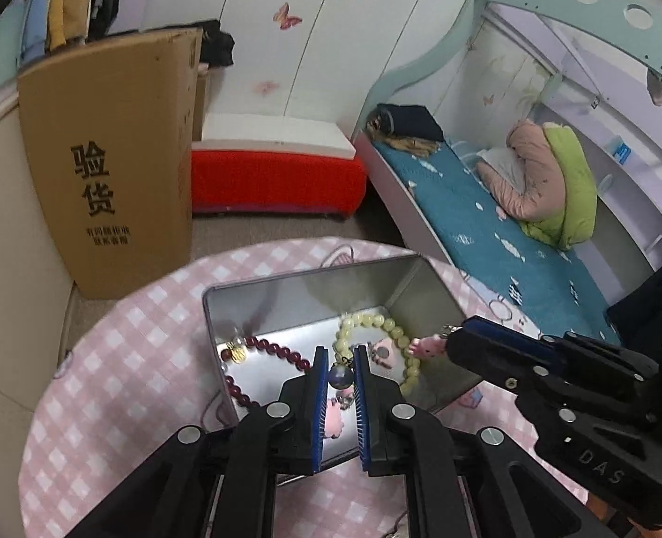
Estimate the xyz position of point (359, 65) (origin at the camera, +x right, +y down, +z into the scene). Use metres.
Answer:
(0.124, -0.975, 1.136)

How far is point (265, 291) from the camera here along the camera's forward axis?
15.2cm

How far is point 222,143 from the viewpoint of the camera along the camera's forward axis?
38.64 inches

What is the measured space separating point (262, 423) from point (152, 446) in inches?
4.84

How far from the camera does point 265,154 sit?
3.421 feet

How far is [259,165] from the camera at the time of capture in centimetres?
105.3

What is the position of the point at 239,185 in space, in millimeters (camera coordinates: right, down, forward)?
(-369, -337, 1100)

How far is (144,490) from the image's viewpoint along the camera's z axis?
0.130 feet

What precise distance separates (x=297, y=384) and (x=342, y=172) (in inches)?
47.29

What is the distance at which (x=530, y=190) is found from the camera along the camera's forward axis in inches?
43.70

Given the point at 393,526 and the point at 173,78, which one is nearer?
the point at 393,526

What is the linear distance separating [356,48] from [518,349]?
56.14 inches

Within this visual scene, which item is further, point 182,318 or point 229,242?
point 229,242

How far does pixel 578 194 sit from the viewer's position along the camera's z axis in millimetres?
989

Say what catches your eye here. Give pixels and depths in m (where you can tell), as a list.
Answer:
- tall cardboard box (107, 156)
- pale yellow bead bracelet (379, 323)
- small blue-grey bead charm (340, 377): 0.117 m
- bed (506, 231): 1.090 m
- open metal tin (267, 292): 0.154 m
- red bench (276, 180): 1.135 m

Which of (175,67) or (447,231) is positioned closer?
(175,67)

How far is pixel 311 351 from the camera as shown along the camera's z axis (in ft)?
0.64

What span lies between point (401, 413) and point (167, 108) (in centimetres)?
68.1
